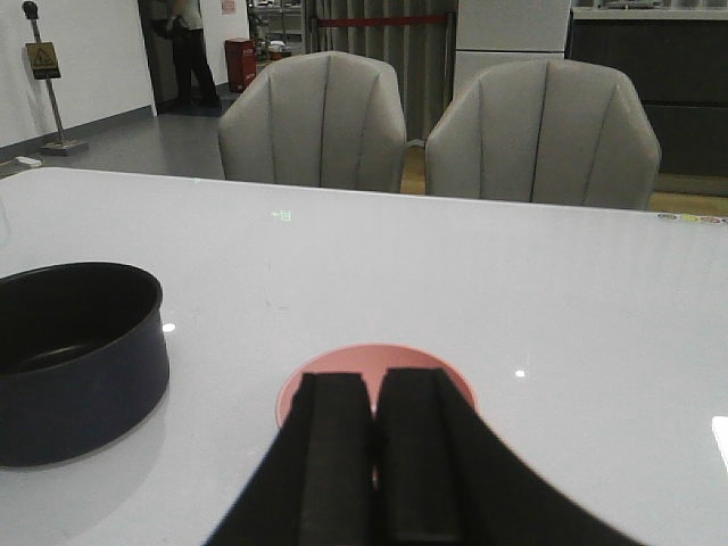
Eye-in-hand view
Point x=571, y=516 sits 0.076 metres from the camera.
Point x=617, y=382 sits 0.489 metres from the camera.
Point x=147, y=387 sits 0.450 metres from the camera.
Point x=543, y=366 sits 0.511 metres from the camera.
